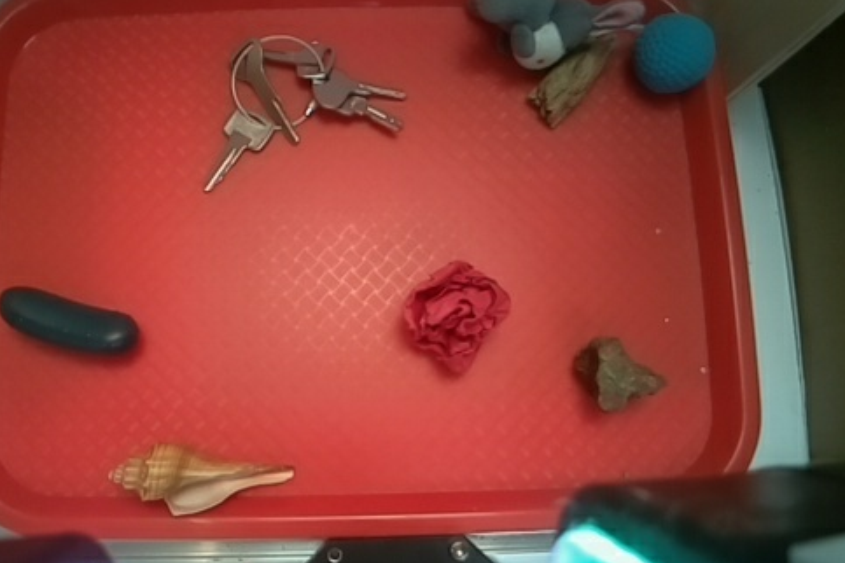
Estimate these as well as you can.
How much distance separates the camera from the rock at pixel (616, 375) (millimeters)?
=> 267 millimeters
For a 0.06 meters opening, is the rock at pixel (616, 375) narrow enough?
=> yes
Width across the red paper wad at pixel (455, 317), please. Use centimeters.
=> 4.2 centimeters
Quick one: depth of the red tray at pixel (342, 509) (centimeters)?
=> 27.8 centimeters
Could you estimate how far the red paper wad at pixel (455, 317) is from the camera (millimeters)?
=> 267 millimeters
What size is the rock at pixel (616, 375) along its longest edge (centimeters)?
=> 3.6 centimeters
